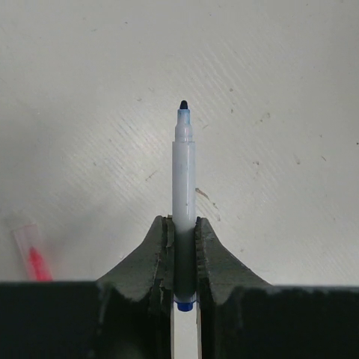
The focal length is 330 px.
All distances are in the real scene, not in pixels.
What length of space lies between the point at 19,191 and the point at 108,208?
0.184ft

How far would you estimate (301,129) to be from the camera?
28.2 cm

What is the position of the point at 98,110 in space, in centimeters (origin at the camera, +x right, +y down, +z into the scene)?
(-5.4, -4.6, 22.1)

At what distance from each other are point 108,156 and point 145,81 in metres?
0.060

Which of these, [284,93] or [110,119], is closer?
[110,119]

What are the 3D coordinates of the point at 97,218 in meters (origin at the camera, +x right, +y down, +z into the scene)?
(-0.055, 0.026, 0.220)

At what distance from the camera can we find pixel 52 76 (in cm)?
21.1

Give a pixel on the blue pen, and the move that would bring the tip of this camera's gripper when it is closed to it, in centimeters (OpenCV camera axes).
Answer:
[184, 180], offset (-0.2, -1.9, -2.2)

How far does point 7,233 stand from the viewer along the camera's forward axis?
7.93 inches

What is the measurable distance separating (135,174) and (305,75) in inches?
6.92

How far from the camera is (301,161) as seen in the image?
0.924 feet

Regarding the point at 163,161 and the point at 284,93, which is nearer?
the point at 163,161

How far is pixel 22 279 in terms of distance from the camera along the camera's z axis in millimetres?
204

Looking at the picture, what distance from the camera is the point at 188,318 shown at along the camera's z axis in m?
0.113

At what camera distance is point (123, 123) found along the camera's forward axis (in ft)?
0.745

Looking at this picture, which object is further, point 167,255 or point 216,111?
point 216,111

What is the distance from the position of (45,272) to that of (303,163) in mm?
220

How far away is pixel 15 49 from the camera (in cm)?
20.4
